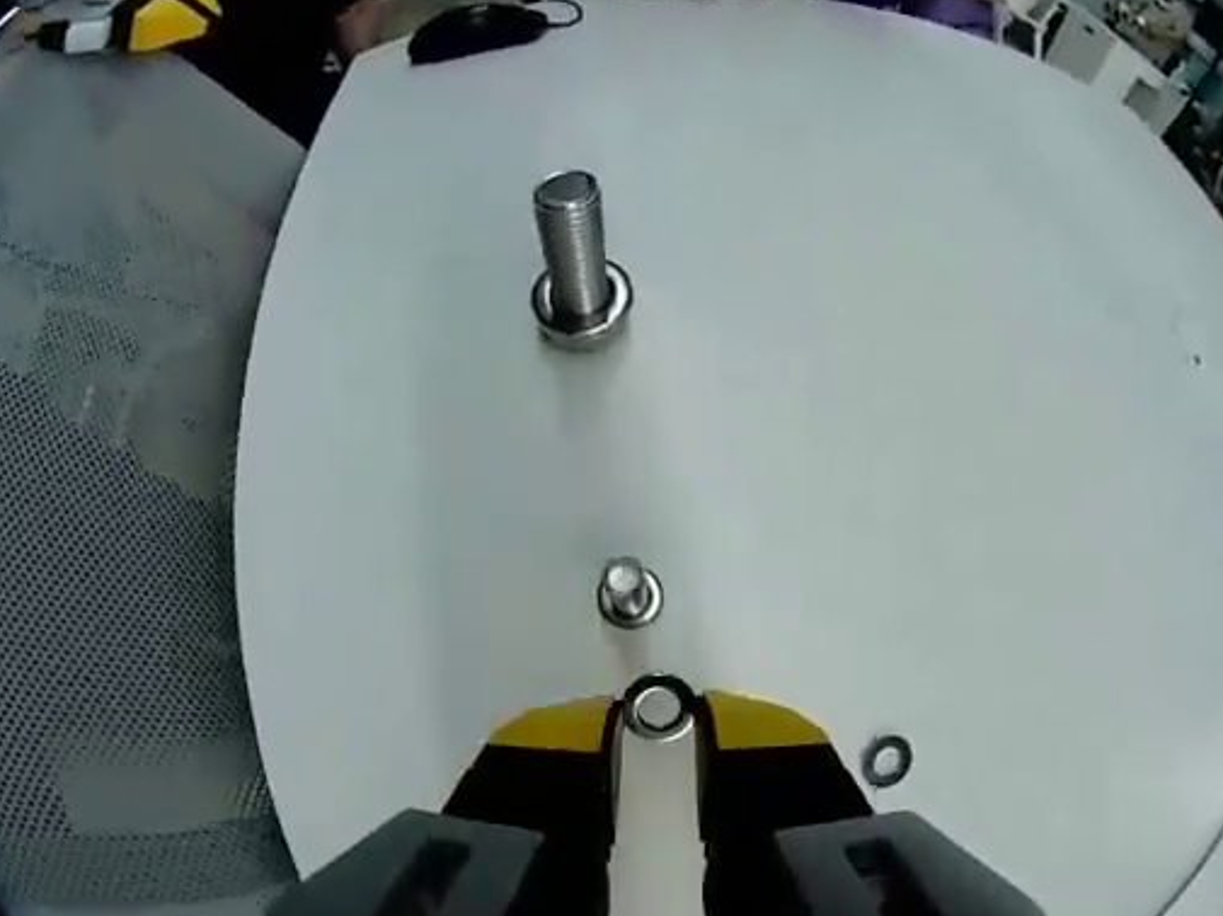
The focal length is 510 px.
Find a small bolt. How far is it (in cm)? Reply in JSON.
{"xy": [628, 597], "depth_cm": 15.1}
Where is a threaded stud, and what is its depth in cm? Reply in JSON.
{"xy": [577, 258], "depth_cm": 14.7}
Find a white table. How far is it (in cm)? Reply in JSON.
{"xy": [919, 330], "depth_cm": 19.5}
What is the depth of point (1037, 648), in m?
0.150
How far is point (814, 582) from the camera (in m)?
0.161
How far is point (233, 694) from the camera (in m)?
0.155
